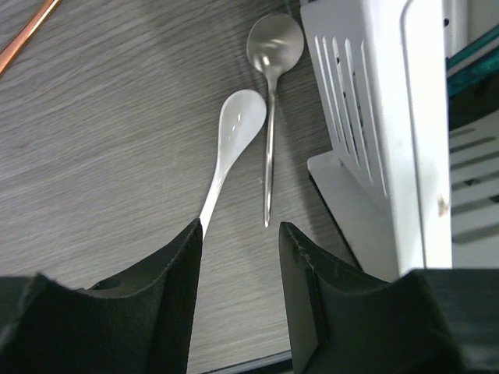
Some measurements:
TCP lateral offset to the copper fork seen at (14,47) (m; use signs: + is right): -0.119
fingertips to the metal spoon seen at (274,46) (m): 0.093
distance, fingertips to the white ceramic spoon seen at (243,113) (m): 0.063
the copper fork seen at (14,47) depth value (m): 0.158
